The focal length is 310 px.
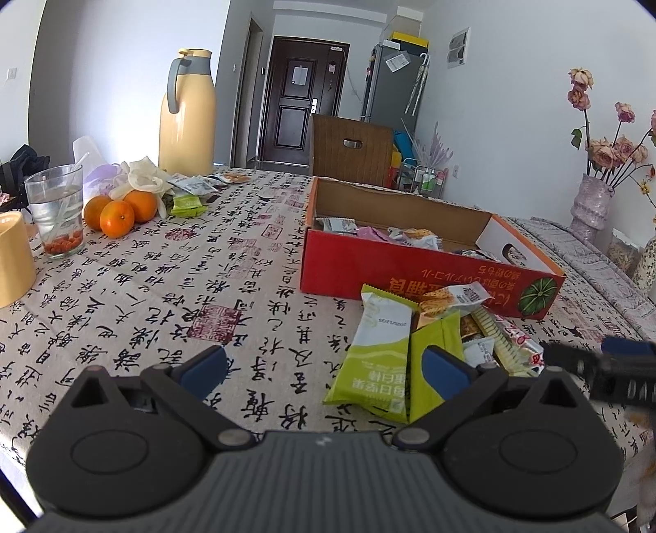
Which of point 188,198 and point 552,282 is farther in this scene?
point 188,198

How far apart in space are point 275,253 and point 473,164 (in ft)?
5.904

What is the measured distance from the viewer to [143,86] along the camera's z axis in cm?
213.9

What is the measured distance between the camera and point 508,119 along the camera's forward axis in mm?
1299

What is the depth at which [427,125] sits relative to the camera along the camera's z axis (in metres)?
2.538

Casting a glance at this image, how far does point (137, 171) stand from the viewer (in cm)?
38.8

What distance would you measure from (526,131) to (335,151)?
0.972 metres

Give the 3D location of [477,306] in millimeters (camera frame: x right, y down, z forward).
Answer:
(142, 31, 258)

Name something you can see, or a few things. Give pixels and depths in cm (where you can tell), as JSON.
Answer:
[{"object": "green wrappers", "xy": [381, 365], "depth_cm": 20.8}, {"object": "pink packet", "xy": [371, 233]}, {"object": "tablecloth", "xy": [163, 287], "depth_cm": 27.5}]

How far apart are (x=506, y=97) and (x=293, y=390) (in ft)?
6.062

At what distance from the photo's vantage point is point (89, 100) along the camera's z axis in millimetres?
2106

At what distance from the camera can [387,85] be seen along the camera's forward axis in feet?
8.750

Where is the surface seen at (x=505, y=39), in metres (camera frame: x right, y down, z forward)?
(1.080, -1.393, 1.181)

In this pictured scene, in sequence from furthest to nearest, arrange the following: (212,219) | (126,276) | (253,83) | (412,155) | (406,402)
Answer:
(253,83), (412,155), (212,219), (126,276), (406,402)

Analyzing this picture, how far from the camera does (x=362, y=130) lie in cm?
126.1

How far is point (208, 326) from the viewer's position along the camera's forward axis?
241 mm

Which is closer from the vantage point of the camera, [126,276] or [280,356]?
[280,356]

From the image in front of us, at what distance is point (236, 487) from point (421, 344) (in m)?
0.200
